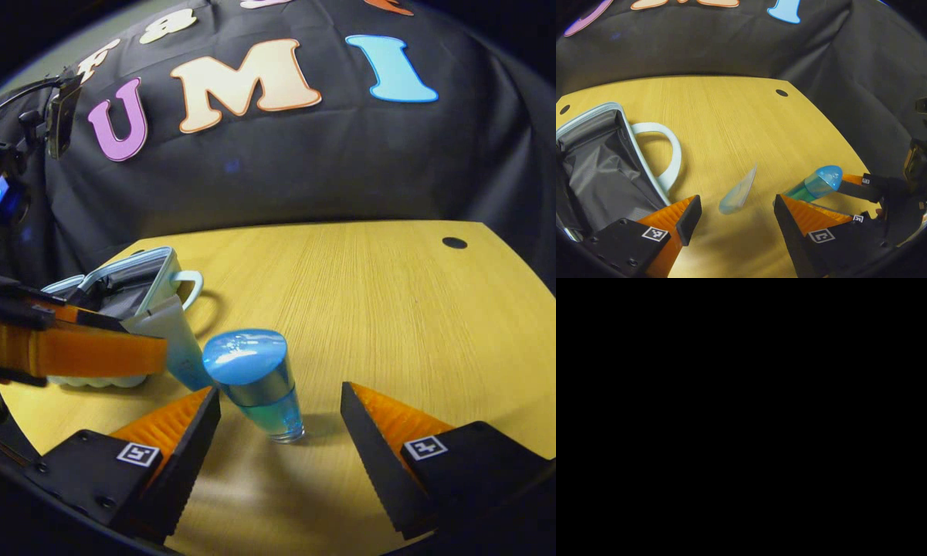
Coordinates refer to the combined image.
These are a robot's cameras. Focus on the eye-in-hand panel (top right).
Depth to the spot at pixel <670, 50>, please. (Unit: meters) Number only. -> 0.353
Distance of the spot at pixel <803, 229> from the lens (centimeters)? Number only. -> 7.5
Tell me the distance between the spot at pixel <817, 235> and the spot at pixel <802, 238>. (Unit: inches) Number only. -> 0.4
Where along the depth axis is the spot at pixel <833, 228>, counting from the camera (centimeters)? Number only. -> 6.7
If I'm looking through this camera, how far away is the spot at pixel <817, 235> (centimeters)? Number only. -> 6.3
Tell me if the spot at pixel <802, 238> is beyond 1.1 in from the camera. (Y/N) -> Y.
